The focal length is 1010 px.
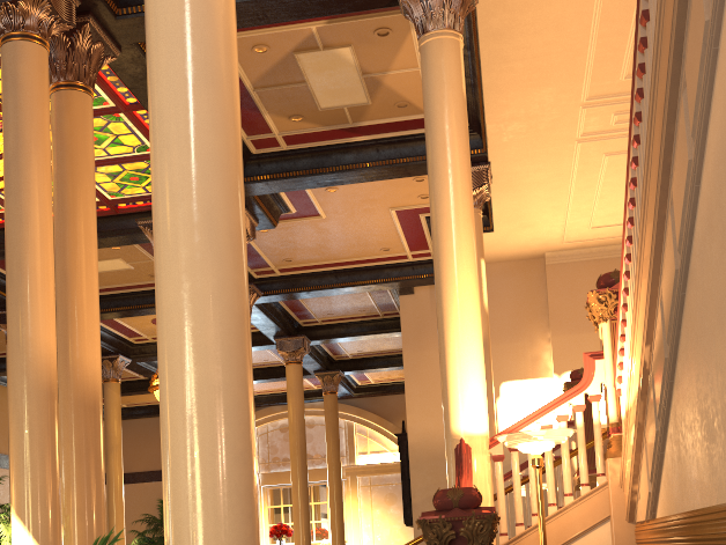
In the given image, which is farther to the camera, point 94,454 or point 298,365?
point 298,365

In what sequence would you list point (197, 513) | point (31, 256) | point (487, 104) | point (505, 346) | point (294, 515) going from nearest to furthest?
1. point (197, 513)
2. point (31, 256)
3. point (487, 104)
4. point (505, 346)
5. point (294, 515)

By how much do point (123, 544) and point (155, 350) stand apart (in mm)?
4205

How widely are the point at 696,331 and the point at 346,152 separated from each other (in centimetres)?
833

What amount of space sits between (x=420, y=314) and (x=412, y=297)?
34 centimetres

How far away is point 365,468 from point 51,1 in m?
21.8

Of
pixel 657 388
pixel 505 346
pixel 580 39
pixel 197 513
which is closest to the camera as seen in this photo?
pixel 197 513

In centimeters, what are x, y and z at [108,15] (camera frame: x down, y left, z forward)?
(-209, 216, 903)

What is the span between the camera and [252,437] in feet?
12.2

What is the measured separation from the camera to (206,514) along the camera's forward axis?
351 centimetres

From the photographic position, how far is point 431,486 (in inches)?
682

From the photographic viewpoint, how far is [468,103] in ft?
38.3

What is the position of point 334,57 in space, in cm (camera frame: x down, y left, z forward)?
(-208, 31, 1058)

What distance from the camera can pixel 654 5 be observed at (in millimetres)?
5158

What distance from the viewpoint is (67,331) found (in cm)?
839

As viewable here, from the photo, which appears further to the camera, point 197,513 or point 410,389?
point 410,389

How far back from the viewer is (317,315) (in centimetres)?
2057

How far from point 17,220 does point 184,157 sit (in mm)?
4348

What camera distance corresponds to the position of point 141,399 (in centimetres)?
2859

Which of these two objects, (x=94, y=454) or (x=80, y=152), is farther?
(x=80, y=152)

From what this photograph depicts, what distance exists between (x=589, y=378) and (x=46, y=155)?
4.52 m

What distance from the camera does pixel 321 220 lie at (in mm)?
15150

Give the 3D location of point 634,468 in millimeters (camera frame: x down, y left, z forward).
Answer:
(1332, -1888, 6768)
